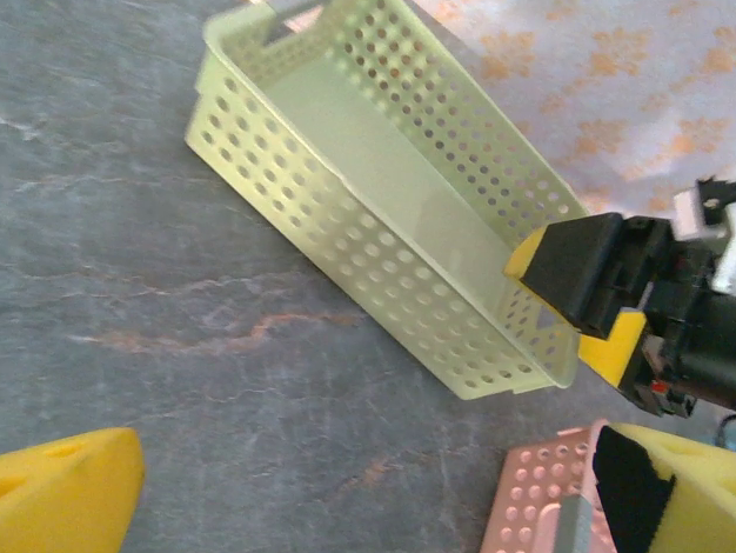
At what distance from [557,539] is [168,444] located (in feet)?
0.712

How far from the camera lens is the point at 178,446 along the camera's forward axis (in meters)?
0.226

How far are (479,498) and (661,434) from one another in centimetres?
27.7

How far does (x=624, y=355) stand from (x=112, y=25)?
0.401 m

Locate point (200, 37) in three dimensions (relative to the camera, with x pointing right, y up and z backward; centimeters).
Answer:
(-12.4, 17.8, -33.9)

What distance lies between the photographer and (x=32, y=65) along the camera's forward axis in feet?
0.829

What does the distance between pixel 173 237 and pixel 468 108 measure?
26.3 cm

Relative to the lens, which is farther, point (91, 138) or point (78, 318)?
point (91, 138)

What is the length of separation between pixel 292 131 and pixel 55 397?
169 millimetres

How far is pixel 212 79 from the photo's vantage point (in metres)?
0.243

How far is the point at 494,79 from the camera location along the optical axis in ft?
1.438

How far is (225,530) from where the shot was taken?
226 mm

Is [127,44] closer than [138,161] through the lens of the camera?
No

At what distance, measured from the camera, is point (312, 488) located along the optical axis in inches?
10.21

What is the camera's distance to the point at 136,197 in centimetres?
26.0

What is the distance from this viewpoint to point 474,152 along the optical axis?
0.413 m

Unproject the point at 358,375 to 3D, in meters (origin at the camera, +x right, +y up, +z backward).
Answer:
(-0.007, -0.066, -0.306)

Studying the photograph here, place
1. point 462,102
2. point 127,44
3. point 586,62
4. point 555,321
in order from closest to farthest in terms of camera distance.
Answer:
1. point 127,44
2. point 555,321
3. point 462,102
4. point 586,62

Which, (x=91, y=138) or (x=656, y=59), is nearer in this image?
(x=91, y=138)

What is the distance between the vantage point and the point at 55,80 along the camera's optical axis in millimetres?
257

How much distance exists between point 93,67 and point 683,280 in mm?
347

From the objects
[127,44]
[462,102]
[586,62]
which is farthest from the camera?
[586,62]

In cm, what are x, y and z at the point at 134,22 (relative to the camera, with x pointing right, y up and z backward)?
(-15.6, 17.0, -30.4)
